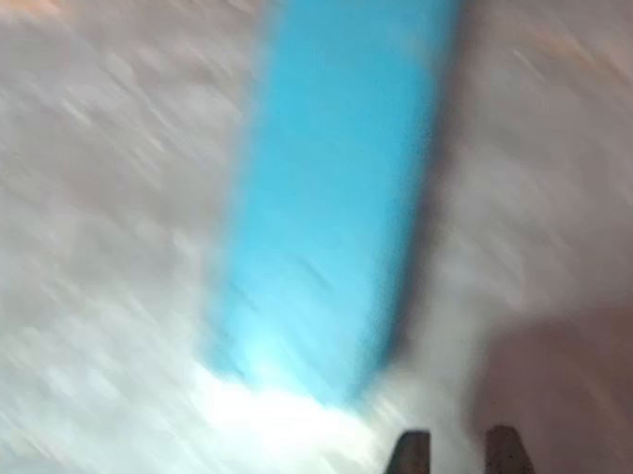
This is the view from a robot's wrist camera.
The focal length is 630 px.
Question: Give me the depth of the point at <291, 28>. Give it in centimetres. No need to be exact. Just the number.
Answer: 10

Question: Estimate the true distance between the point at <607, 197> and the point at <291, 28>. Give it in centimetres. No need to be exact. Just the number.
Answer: 6

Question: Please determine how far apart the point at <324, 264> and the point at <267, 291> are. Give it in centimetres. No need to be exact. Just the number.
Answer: 1

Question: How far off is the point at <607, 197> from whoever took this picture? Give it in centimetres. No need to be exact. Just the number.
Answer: 10

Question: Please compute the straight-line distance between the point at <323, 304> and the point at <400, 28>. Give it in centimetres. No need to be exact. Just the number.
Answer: 4

